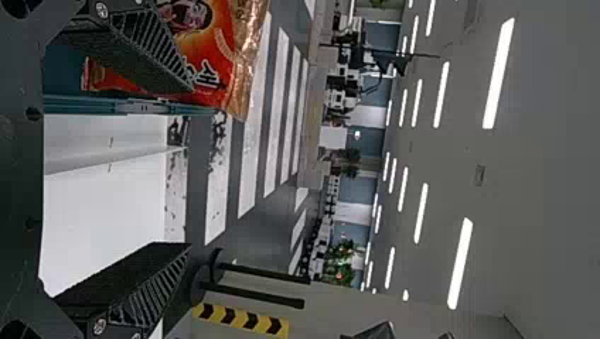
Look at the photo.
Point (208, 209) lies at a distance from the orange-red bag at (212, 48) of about 2.34 metres.
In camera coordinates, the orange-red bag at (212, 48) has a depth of 0.35 metres.
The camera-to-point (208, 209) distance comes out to 2.54 metres.
